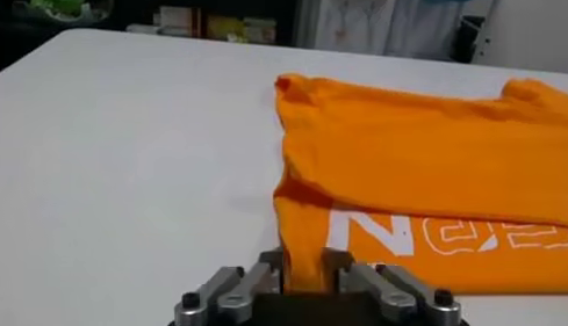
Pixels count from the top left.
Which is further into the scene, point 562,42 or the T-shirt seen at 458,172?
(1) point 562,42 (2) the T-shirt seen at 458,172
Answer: (1) point 562,42
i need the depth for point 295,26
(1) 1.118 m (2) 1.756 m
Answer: (2) 1.756 m
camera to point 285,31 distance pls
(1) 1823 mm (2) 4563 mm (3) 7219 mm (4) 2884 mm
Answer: (1) 1823 mm
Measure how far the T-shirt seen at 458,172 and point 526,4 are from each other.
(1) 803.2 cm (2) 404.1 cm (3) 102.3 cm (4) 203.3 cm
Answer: (4) 203.3 cm
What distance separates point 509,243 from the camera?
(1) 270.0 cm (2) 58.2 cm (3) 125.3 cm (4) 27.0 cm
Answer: (4) 27.0 cm
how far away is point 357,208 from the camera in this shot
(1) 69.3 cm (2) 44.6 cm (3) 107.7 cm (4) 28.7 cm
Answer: (4) 28.7 cm
